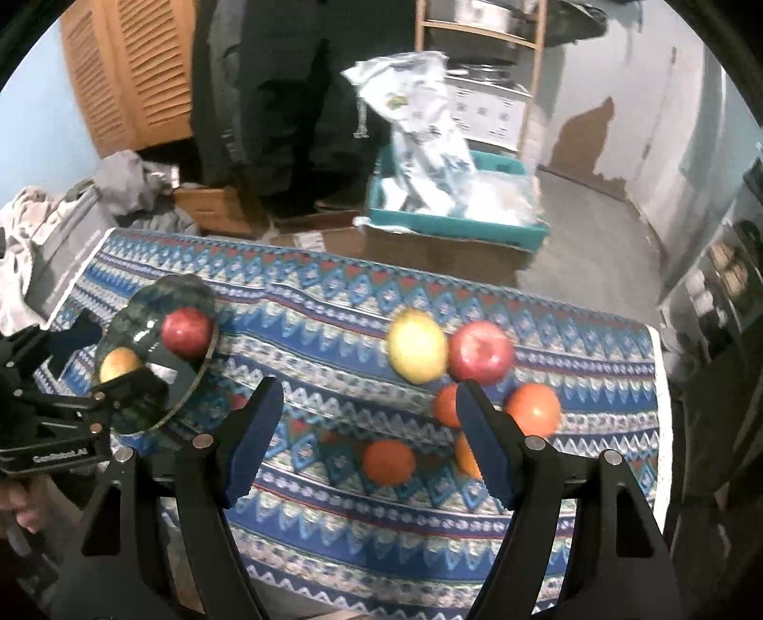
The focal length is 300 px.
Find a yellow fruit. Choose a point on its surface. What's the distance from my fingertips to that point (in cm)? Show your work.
Where the fingertips would meet: at (371, 389), depth ≈ 12.9 cm
Yellow fruit: at (417, 346), depth ≈ 28.4 cm
Forward = object depth − fingertip depth = 28.4 − 12.9 = 15.5 cm
Right of the fingertips ≈ 4.7 cm
Down from the fingertips ≈ 0.1 cm
Straight-line distance = √(forward² + right² + down²) = √(15.5² + 4.7² + 0.1²) = 16.2 cm
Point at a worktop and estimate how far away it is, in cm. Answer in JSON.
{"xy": [334, 525], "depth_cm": 22.7}
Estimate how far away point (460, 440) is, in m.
0.257
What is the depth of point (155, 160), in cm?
78.6
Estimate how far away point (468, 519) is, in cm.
22.8
